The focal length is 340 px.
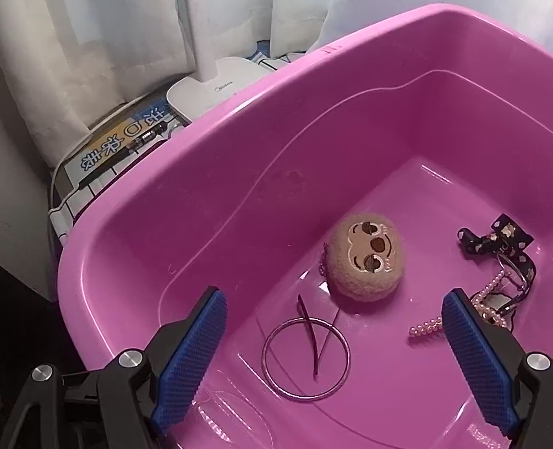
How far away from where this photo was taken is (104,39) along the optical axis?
1.210ft

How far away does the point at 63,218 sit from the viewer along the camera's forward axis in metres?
0.365

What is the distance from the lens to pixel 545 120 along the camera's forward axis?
214 mm

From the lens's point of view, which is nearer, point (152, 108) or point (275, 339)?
point (275, 339)

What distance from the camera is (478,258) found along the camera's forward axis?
28.8 centimetres

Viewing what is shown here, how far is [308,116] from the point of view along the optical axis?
0.200 meters

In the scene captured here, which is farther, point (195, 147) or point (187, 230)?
point (187, 230)

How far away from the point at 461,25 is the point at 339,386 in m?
0.325

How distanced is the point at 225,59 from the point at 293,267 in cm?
34.2

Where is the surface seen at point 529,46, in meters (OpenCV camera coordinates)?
(0.201, -0.146, 0.189)

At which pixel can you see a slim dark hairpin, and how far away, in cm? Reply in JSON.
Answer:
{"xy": [312, 339], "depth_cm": 27.1}

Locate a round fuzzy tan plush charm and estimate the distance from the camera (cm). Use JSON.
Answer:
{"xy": [364, 262], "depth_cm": 26.2}

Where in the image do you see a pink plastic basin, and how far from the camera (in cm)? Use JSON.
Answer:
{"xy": [236, 143], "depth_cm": 17.1}

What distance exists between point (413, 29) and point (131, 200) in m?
0.229

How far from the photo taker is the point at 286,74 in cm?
17.6

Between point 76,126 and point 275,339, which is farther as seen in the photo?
point 76,126

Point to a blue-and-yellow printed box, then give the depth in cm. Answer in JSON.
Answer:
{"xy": [111, 141], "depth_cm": 42.2}

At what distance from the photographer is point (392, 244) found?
0.271 m

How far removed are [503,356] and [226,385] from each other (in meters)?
0.226

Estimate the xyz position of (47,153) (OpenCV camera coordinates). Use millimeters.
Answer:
(-325, -88, 384)

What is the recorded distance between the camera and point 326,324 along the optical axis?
0.904 ft
